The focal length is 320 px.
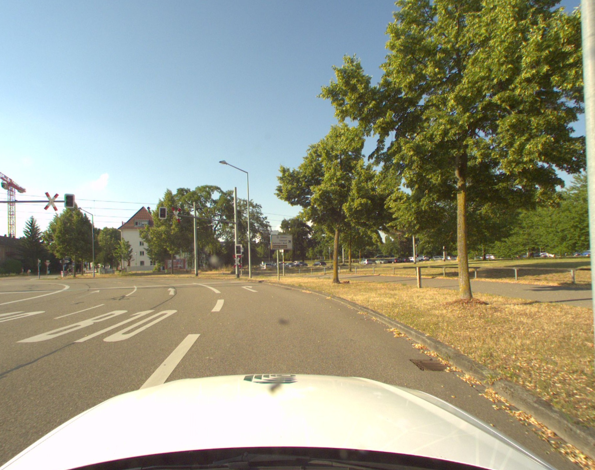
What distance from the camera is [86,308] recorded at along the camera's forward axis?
10411 millimetres

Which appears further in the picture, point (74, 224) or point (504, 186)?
point (74, 224)

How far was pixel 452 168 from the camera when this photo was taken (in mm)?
8866

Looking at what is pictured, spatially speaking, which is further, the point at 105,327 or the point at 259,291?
the point at 259,291

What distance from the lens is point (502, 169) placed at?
687cm

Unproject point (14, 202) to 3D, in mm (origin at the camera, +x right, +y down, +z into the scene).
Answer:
(-19029, -2184, 19560)

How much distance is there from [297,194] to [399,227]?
8.20 meters

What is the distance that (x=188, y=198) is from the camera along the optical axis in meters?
45.5

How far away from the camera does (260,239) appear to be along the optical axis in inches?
2302

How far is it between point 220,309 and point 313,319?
137 inches

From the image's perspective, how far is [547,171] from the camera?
8.44 m

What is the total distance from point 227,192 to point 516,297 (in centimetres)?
4407

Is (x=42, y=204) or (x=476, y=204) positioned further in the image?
(x=42, y=204)

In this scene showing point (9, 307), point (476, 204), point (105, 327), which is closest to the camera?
point (105, 327)

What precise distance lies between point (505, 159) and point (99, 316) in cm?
1071

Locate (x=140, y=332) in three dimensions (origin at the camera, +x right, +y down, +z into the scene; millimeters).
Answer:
(-3499, 2123, 6603)

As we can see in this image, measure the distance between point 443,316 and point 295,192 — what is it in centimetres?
1195

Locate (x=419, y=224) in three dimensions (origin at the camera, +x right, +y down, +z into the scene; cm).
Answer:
(404, -32, 1124)

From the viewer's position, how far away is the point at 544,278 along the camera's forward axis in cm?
1592

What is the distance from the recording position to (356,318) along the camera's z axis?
8.20 metres

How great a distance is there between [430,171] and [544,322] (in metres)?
3.91

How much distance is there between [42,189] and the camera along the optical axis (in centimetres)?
2060

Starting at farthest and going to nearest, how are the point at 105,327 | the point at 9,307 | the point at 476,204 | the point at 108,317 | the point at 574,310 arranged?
the point at 9,307
the point at 476,204
the point at 108,317
the point at 574,310
the point at 105,327
